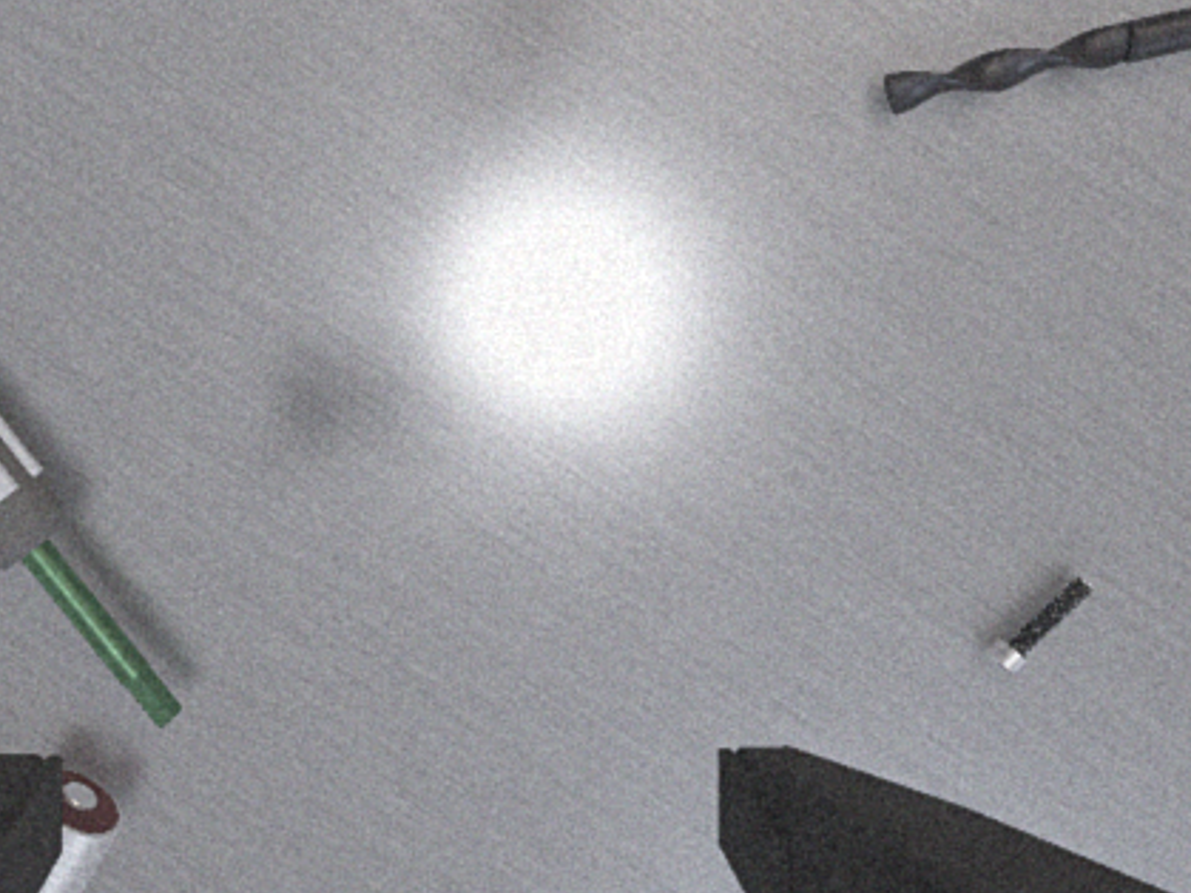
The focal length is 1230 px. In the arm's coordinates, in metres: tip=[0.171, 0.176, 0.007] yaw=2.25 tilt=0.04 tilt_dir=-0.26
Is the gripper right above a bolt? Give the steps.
Bolt: pixel (1038, 627)
Spot straight below the gripper: (415, 534)
Error right in the image ≈ 0.111 m
Error up in the image ≈ -0.015 m
Image right, in the arm's axes = (cos(yaw), sin(yaw)) = (cos(2.25), sin(2.25)) = (-0.628, 0.778)
Image up, in the arm's axes = (-sin(yaw), cos(yaw)) = (-0.778, -0.628)
Move = error right × image right + error up × image up = 0.111 × (-0.628, 0.778) + (-0.015) × (-0.778, -0.628) = (-0.058, 0.096) m
New position = tip + move = (0.171, 0.176) + (-0.058, 0.096) = (0.113, 0.272) m
Length of the move = √((-0.058)² + 0.096²) = 0.112 m
Lined up (within 0.02 m)? 0.112 ≥ 0.02, so no
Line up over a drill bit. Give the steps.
Drill bit: pixel (1118, 44)
Spot straight below the gripper: (415, 534)
Error right in the image ≈ 0.121 m
Error up in the image ≈ 0.088 m
Image right, in the arm's axes = (cos(yaw), sin(yaw)) = (cos(2.25), sin(2.25)) = (-0.628, 0.778)
Image up, in the arm's axes = (-sin(yaw), cos(yaw)) = (-0.778, -0.628)
Move = error right × image right + error up × image up = 0.121 × (-0.628, 0.778) + 0.088 × (-0.778, -0.628) = (-0.144, 0.039) m
New position = tip + move = (0.171, 0.176) + (-0.144, 0.039) = (0.027, 0.215) m
Length of the move = √((-0.144)² + 0.039²) = 0.149 m
Lined up already (within 0.02 m)? 0.149 ≥ 0.02, so no
